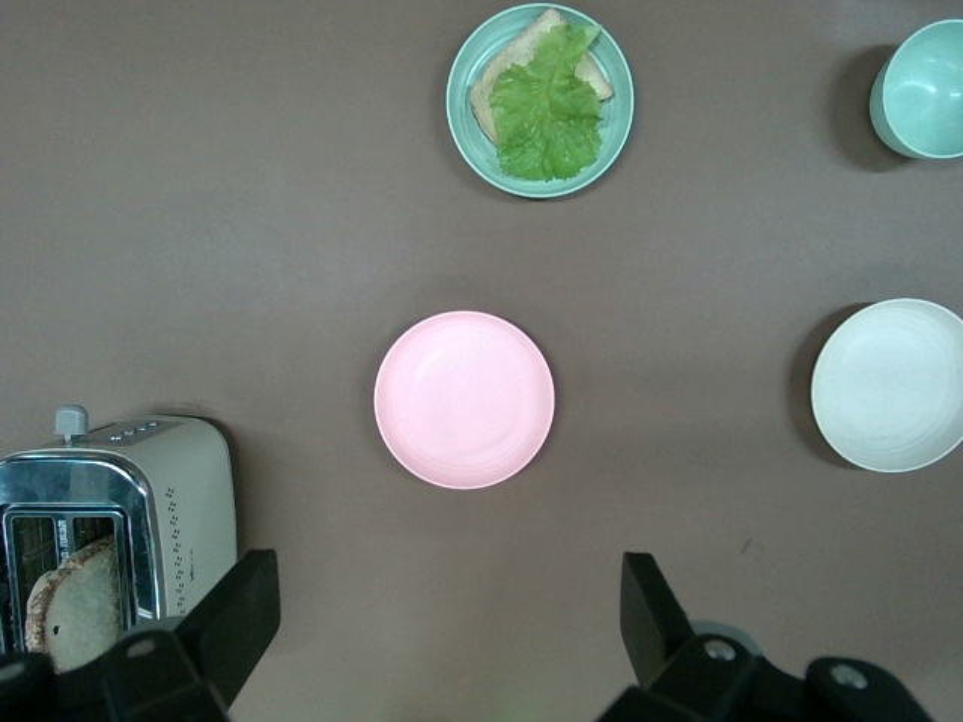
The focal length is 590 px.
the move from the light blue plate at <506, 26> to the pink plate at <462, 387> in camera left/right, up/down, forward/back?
left: 0.048 m; down: 0.384 m; forward: 0.052 m

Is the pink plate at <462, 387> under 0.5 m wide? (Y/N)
Y

